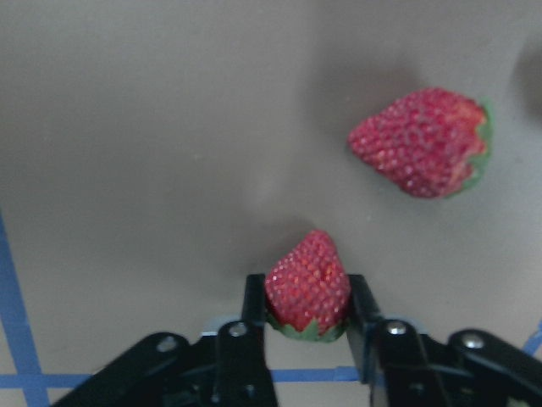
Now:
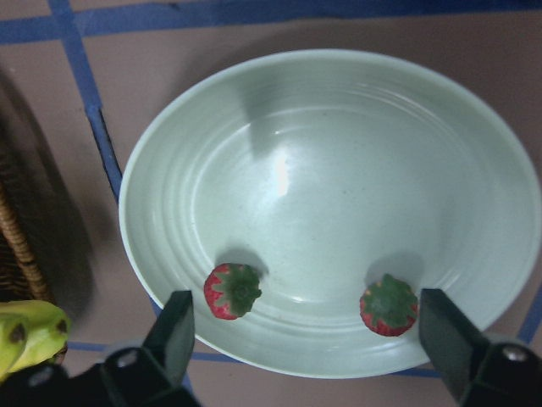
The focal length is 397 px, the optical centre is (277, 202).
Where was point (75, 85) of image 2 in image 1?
out of view
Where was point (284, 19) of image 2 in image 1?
out of view
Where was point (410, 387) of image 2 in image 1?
out of view
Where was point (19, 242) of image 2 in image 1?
out of view
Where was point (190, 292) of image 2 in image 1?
on the gripper
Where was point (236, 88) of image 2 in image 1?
out of view
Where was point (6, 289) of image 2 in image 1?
out of view
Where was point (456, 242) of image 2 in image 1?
out of view
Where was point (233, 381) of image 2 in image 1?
out of view
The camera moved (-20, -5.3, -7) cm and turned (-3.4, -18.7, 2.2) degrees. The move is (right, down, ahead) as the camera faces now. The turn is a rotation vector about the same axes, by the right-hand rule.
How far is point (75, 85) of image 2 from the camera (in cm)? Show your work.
In image 1: out of view, so can't triangulate
Depth by eye ≈ 18.5 cm
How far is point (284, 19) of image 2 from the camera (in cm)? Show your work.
In image 1: out of view, so can't triangulate
Depth by eye ≈ 15.5 cm
